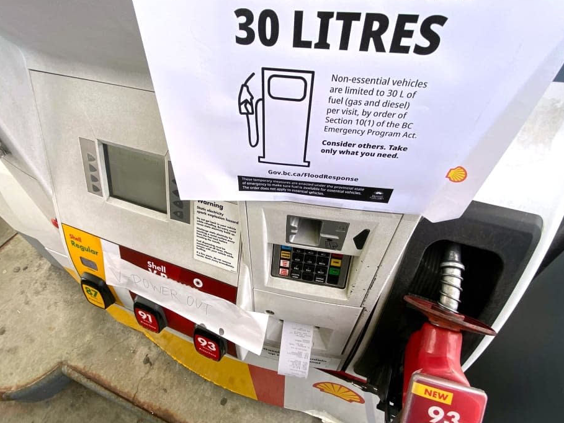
> Distance of the new 93 octane sticker @ (443,413) from the lens? Roughly is fine.
52 centimetres
> What's the span of the pump keypad along its longest direction? Roughly is fine.
11 centimetres
> I'd like the real length of the white paper sign @ (187,301), please. Roughly is fine.
29 centimetres
> Does a 9 centimetres opening suffice to grasp the white warning sticker @ (216,234) across its width? Answer yes or no.
yes
